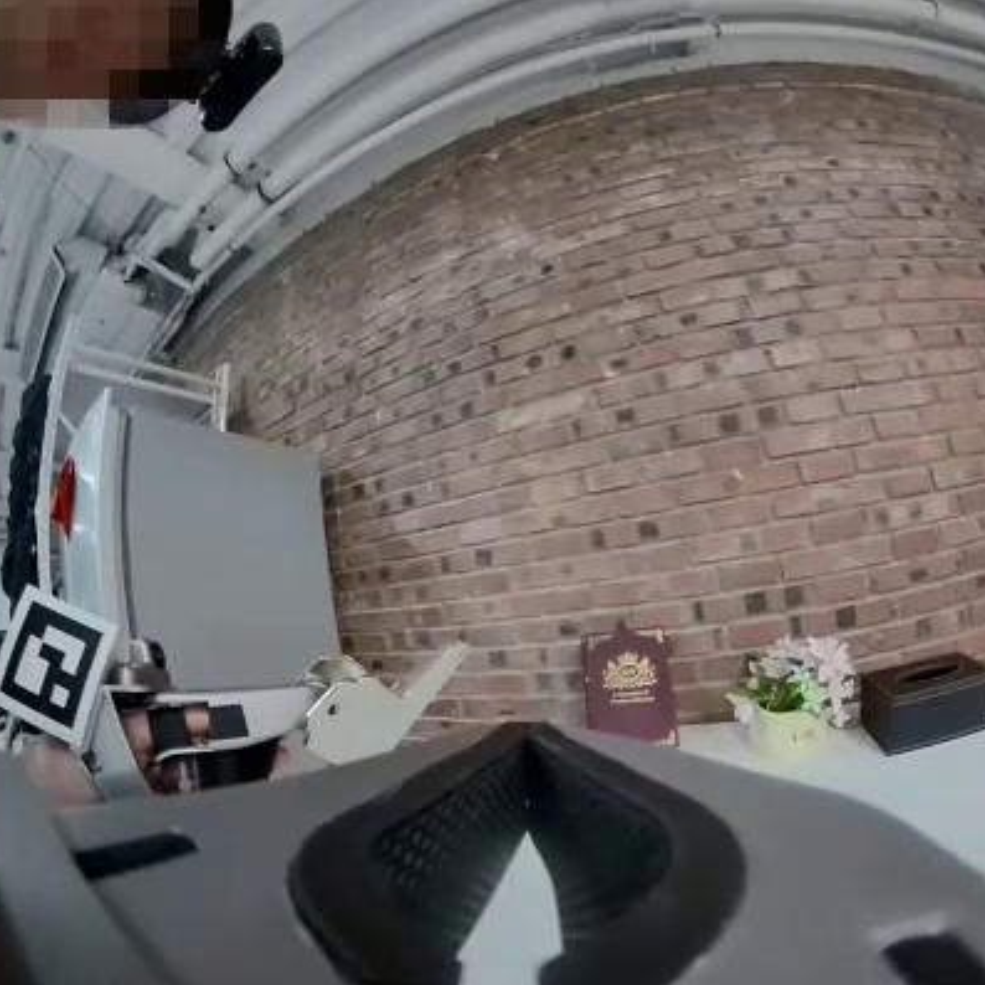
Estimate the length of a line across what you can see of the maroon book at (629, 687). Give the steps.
Physical span ≈ 15.4 cm
Opposite edges: (587, 691), (671, 685)
Span in the image = √((671 − 587)² + (691 − 685)²) = 84 px
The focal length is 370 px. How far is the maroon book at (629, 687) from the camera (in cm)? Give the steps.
Distance = focal length × physical span / span in the image = 370 × 15.4 / 84 = 67.8 cm
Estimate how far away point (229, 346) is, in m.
1.268
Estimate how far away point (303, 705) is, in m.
0.192
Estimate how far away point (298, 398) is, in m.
1.071
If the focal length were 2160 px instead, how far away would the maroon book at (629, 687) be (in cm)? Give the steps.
Distance = focal length × physical span / span in the image = 2160 × 15.4 / 84 = 396.0 cm
